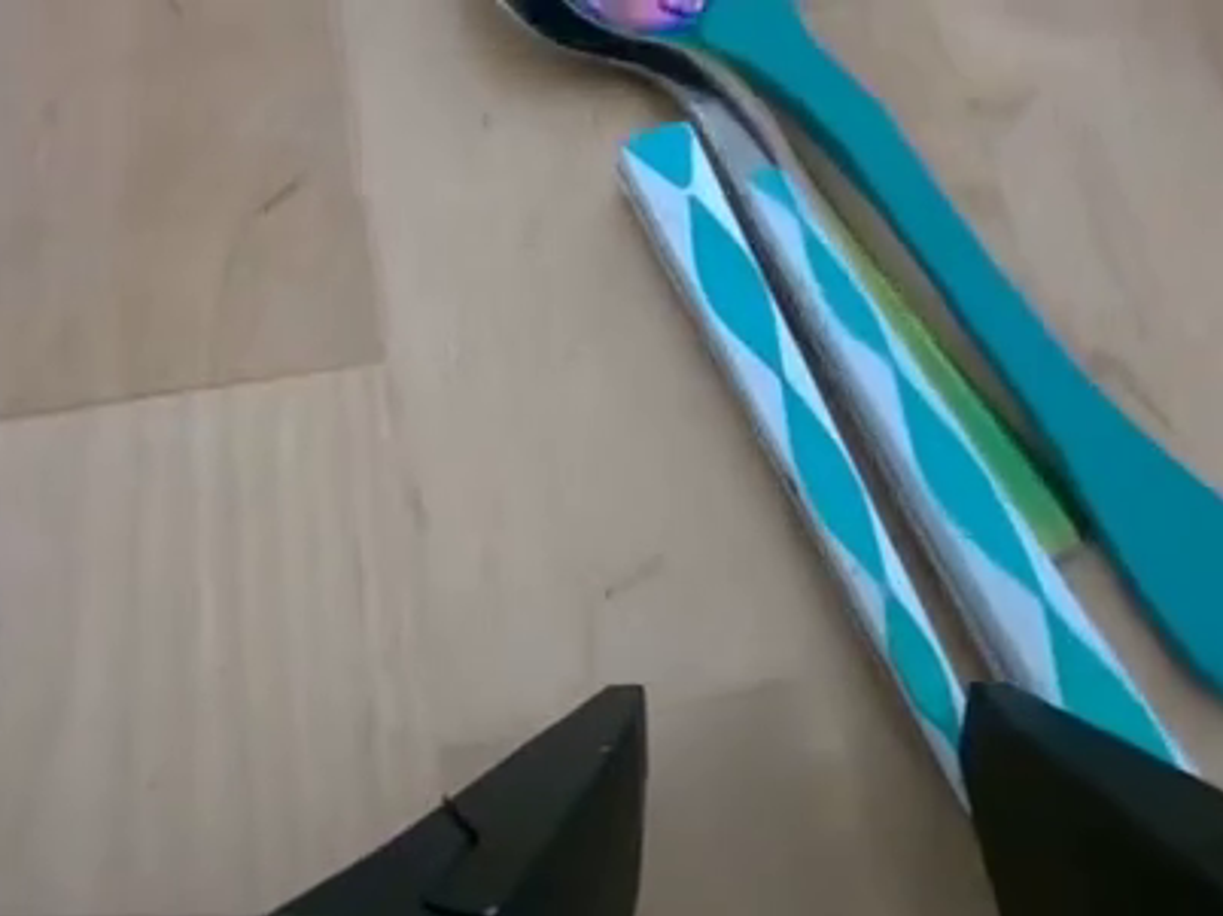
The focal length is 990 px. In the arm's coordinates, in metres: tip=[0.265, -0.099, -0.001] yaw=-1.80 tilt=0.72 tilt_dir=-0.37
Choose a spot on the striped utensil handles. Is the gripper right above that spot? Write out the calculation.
Striped utensil handles: at (902, 485)
Where the gripper would land: (795, 727)
Offset right in the picture ≈ 0.013 m
Offset up in the picture ≈ 0.029 m
Picture right, in the arm's axes = (cos(yaw), sin(yaw)) = (cos(-1.80), sin(-1.80)) = (-0.227, -0.974)
Picture up, in the arm's axes = (-sin(yaw), cos(yaw)) = (0.974, -0.227)
Move = offset right × picture right + offset up × picture up = 0.013 × (-0.227, -0.974) + 0.029 × (0.974, -0.227) = (0.025, -0.019) m
New position = tip + move = (0.265, -0.099) + (0.025, -0.019) = (0.290, -0.118) m
Length of the move = √(0.025² + (-0.019)²) = 0.031 m
Lined up (within 0.02 m)? 0.031 ≥ 0.02, so no
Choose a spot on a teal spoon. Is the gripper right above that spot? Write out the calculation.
Teal spoon: at (1066, 427)
Where the gripper would land: (795, 727)
Offset right in the picture ≈ 0.036 m
Offset up in the picture ≈ 0.039 m
Picture right, in the arm's axes = (cos(yaw), sin(yaw)) = (cos(-1.80), sin(-1.80)) = (-0.227, -0.974)
Picture up, in the arm's axes = (-sin(yaw), cos(yaw)) = (0.974, -0.227)
Move = offset right × picture right + offset up × picture up = 0.036 × (-0.227, -0.974) + 0.039 × (0.974, -0.227) = (0.030, -0.044) m
New position = tip + move = (0.265, -0.099) + (0.030, -0.044) = (0.295, -0.143) m
Length of the move = √(0.030² + (-0.044)²) = 0.053 m
Lined up (within 0.02 m)? 0.053 ≥ 0.02, so no
